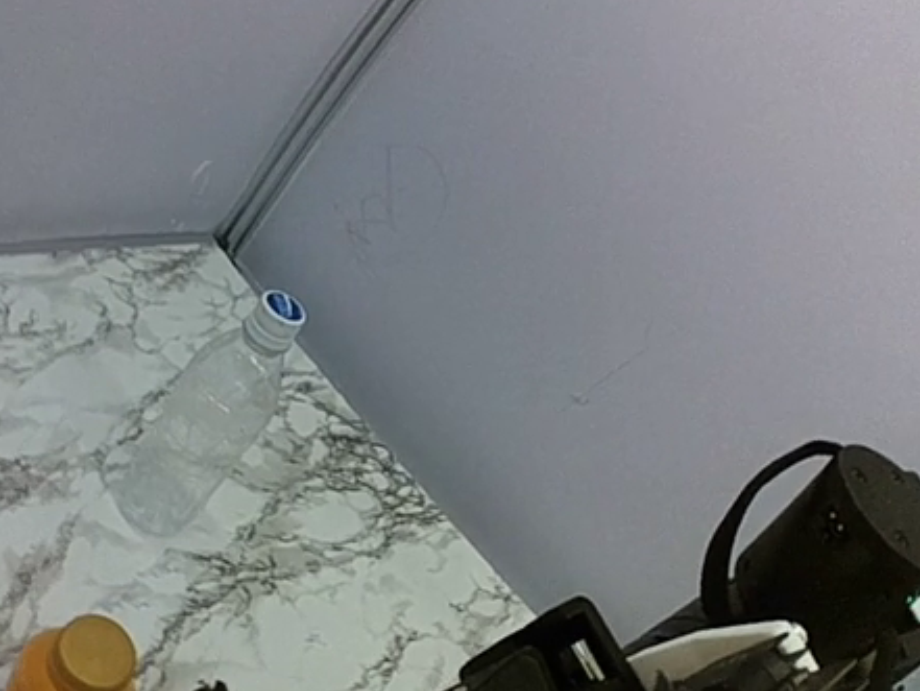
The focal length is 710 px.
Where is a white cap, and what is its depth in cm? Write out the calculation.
Position in the image: (272, 324)
Edges: (259, 347), (290, 295)
Size in the image = √((290 − 259)² + (347 − 295)²) = 61 px
Actual size ≈ 3.6 cm
Distance = focal length × actual size / size in the image = 710 × 3.6 / 61 = 41.9 cm
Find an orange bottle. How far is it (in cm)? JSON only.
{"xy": [74, 679], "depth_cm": 26.6}
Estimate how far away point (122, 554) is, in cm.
45.2
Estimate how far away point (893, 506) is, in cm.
19.1
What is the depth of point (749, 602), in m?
0.213
